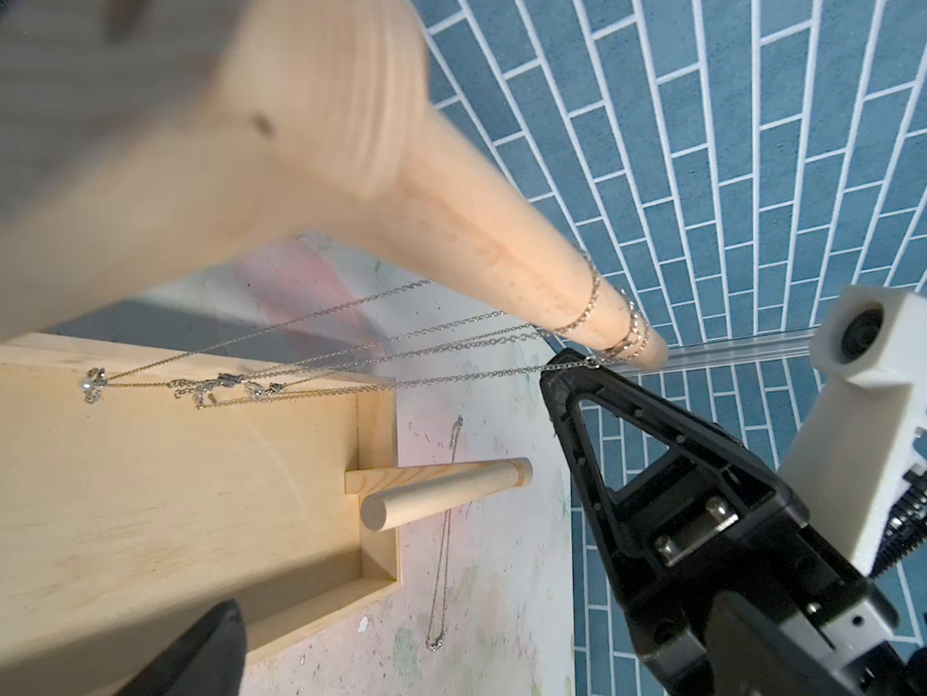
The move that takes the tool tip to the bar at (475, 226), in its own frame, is 0mm left, 71mm up and 2mm forward.
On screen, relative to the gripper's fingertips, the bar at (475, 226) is higher.
